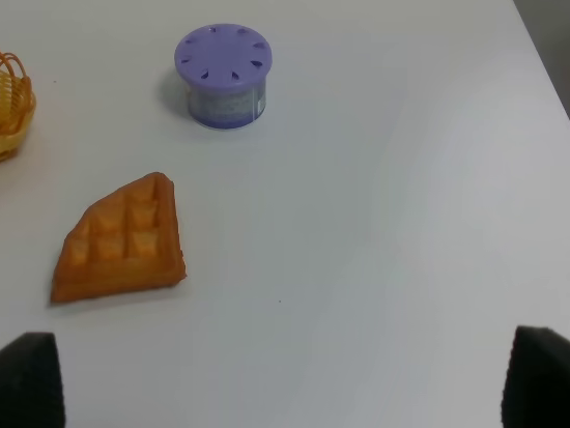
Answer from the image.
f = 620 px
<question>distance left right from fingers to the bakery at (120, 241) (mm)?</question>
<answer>That's 103 mm left.</answer>
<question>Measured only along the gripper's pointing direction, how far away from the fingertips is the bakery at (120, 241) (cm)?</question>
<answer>It's 27.4 cm.</answer>
